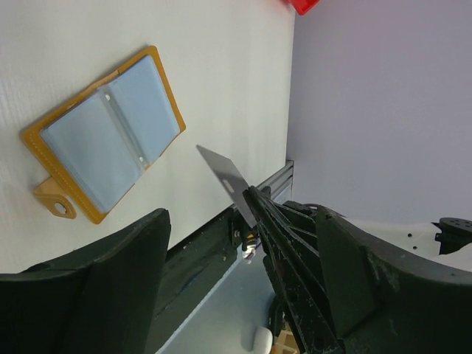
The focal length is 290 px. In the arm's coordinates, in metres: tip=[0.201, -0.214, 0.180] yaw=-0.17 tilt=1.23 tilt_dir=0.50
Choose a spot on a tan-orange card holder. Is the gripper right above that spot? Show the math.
Tan-orange card holder: at (60, 188)
Spot straight below the gripper: (45, 181)
Gap right in the picture ≈ 0.011 m
Gap up in the picture ≈ -0.008 m
Picture right, in the arm's axes = (cos(yaw), sin(yaw)) = (cos(-0.17), sin(-0.17)) = (0.986, -0.169)
Picture up, in the arm's axes = (-sin(yaw), cos(yaw)) = (0.169, 0.986)
Move = gap right × picture right + gap up × picture up = 0.011 × (0.986, -0.169) + (-0.008) × (0.169, 0.986) = (0.009, -0.010) m
New position = tip + move = (0.201, -0.214) + (0.009, -0.010) = (0.210, -0.224) m
Distance to move = √(0.009² + (-0.010)²) = 0.013 m
Lined up (within 0.02 m)? 0.013 < 0.02, so yes
